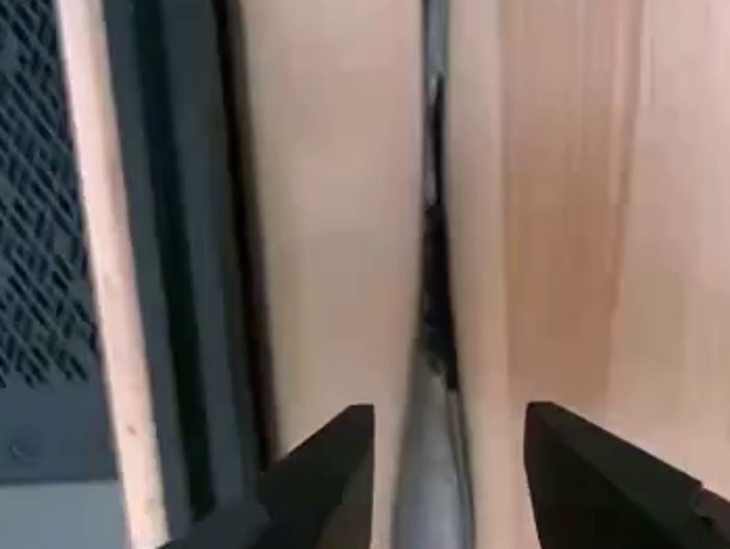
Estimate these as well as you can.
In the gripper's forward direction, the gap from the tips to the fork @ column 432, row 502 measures 27 millimeters.
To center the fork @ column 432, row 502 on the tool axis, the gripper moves 2 millimeters left and 31 millimeters down.
